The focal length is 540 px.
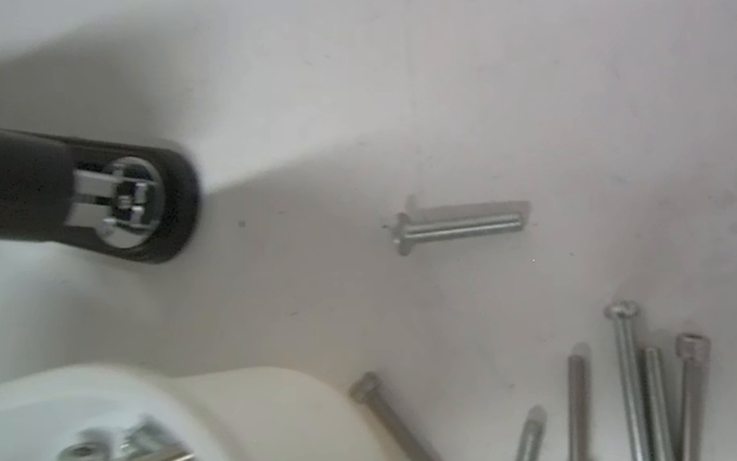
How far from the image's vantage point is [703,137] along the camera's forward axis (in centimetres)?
12.5

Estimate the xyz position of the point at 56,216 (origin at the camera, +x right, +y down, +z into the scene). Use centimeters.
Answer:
(-8.0, -0.4, 17.2)

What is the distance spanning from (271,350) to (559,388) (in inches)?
3.63

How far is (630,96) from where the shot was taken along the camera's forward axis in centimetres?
13.5

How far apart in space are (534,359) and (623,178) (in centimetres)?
5.3

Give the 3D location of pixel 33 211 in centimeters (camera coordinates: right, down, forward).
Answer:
(-8.4, -0.5, 16.8)

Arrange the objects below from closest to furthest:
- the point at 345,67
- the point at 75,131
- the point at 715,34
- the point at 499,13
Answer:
the point at 715,34, the point at 499,13, the point at 345,67, the point at 75,131

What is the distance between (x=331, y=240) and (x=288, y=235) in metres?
0.016

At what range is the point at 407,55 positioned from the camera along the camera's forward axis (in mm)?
168

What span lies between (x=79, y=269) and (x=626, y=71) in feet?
0.656

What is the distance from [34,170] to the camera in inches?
6.52

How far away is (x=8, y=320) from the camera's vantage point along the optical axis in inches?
9.53

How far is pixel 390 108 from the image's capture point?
0.170m

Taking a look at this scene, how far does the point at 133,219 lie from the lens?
19.9 cm

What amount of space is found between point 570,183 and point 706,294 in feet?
0.147

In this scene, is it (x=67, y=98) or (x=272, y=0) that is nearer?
(x=272, y=0)

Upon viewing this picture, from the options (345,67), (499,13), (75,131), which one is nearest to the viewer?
(499,13)

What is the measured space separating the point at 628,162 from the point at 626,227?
0.016 metres

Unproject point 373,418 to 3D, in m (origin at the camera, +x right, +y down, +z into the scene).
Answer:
(0.003, 0.052, 0.166)

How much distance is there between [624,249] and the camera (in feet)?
0.439

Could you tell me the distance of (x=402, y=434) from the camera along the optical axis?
16.1cm

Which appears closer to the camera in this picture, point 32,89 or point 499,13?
point 499,13

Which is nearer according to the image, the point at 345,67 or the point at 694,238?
the point at 694,238
